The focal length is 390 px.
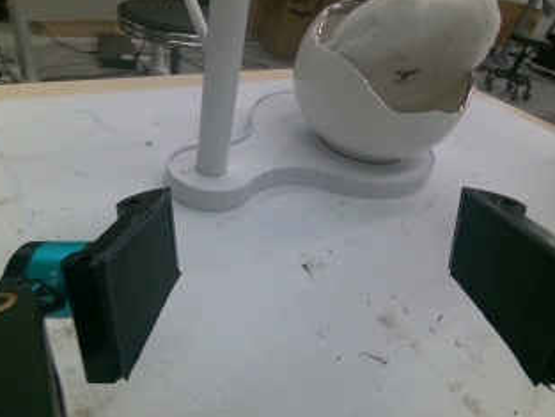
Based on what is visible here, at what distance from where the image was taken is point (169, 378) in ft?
0.507

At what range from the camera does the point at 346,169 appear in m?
0.293

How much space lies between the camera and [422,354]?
19.0 cm

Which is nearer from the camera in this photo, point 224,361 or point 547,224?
point 224,361

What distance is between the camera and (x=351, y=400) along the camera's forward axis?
0.536 feet

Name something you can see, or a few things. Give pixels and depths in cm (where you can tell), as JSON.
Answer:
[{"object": "white egg-shaped bowl", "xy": [387, 93]}, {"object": "upright white post", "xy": [220, 78], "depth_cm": 21.6}]

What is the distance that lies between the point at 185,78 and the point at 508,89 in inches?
138.77

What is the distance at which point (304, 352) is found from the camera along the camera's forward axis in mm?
177

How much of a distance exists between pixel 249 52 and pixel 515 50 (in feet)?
8.366

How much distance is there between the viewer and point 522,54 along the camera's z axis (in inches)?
129.03

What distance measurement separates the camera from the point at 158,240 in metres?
0.090

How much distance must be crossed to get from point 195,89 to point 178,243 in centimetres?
22.2

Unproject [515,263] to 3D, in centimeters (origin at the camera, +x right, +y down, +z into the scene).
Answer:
(5.0, 1.2, 8.1)

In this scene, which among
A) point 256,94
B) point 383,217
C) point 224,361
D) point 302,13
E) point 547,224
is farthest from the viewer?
point 302,13

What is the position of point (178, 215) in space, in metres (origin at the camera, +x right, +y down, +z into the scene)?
(-0.060, 0.004, 0.233)

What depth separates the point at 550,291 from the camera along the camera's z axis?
71mm

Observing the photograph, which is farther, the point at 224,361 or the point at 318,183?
the point at 318,183

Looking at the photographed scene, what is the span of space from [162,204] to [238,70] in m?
0.147
